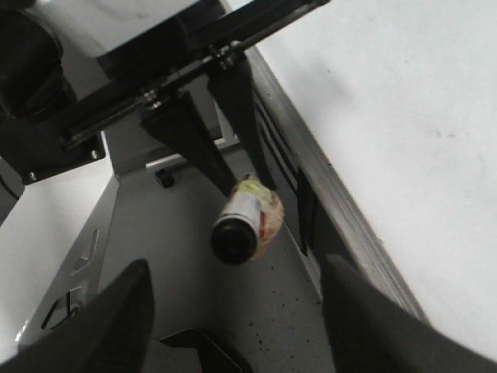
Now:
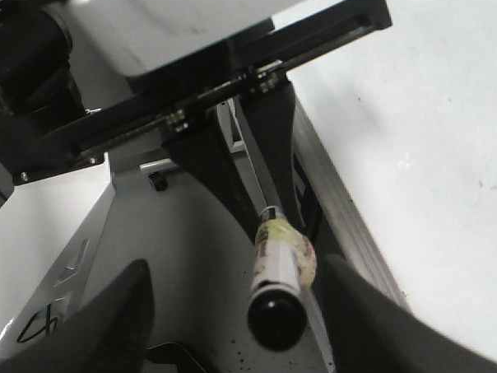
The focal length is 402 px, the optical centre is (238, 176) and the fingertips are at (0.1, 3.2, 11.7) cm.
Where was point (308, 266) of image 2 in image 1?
[273, 213]
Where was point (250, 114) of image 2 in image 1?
[214, 90]
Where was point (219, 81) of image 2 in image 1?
[183, 63]
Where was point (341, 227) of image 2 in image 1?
[322, 189]
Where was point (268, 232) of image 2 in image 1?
[238, 188]
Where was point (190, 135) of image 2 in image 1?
[163, 111]
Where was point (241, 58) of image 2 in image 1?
[197, 40]
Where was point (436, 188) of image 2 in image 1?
[402, 142]
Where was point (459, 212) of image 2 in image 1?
[423, 161]
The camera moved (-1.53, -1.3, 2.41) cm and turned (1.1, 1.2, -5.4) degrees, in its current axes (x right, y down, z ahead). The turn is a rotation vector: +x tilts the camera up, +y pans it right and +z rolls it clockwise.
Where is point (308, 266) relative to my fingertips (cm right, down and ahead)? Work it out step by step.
Match in image 1: (273, 213)
Lens distortion: small
With the camera's turn undone = (273, 213) rotated by (-1.1, -1.2, 5.4) degrees = (261, 223)
Disparity in x = 261 - 308 = -47 px
Pixels from centre = 261 - 238 = 23 px
Depth = (focal length * move right - pixels from centre * move ahead) / disparity = (402 * (-1.53) - 23 * 2.41) / (-47) = (-615.06 - 55.43) / (-47) = -670.49 / (-47) = 14.3 cm
Right of the camera = (x - centre x) * depth / focal length = (308 - 238) * 14.3 / 402 = 2.5 cm
Down from the camera = (y - centre y) * depth / focal length = (266 - 176) * 14.3 / 402 = 3.2 cm
From the fingertips = (right, down, depth) - fingertips = (2.5, 3.2, 14.3) - (0.1, 3.2, 11.7) = (2.4, 0.0, 2.6) cm
Would closing now pinch that exact spot? no
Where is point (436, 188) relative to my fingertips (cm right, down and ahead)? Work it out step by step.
Match in image 1: (402, 142)
Lens distortion: small
With the camera's turn undone = (402, 142) rotated by (-1.1, -1.2, 5.4) degrees = (394, 165)
Disparity in x = 394 - 436 = -42 px
Pixels from centre = 394 - 238 = 156 px
Depth = (focal length * move right - pixels from centre * move ahead) / disparity = (402 * (-1.53) - 156 * 2.41) / (-42) = (-615.06 - 375.96) / (-42) = -991.02 / (-42) = 23.6 cm
Right of the camera = (x - centre x) * depth / focal length = (436 - 238) * 23.6 / 402 = 11.6 cm
Down from the camera = (y - centre y) * depth / focal length = (188 - 176) * 23.6 / 402 = 0.7 cm
From the fingertips = (right, down, depth) - fingertips = (11.6, 0.7, 23.6) - (0.1, 3.2, 11.7) = (11.5, -2.5, 11.9) cm
Would closing now pinch that exact spot? no
